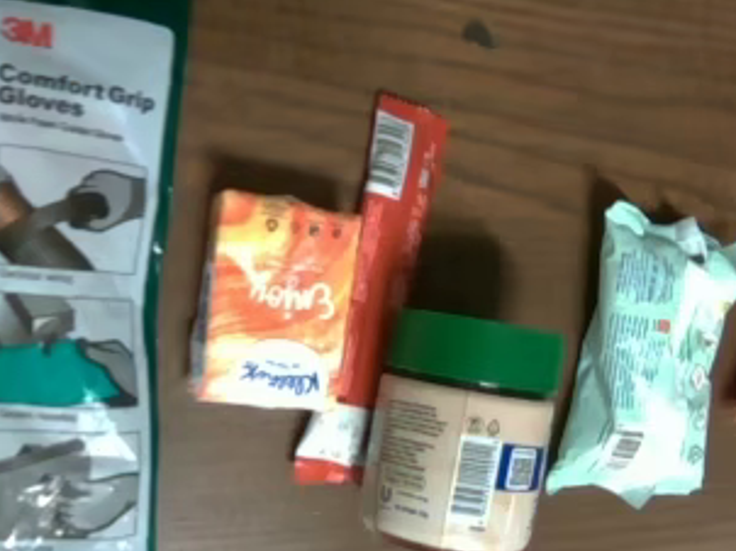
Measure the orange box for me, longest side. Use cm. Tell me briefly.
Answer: Approximately 7.4 cm.
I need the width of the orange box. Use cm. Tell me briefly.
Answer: Approximately 5.2 cm.
